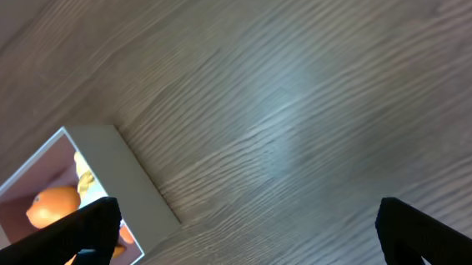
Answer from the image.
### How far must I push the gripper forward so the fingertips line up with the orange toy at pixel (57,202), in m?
About 0.229 m.

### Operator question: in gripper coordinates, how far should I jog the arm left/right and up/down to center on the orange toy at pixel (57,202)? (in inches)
Move the gripper 10.8 in left and 8.2 in down.

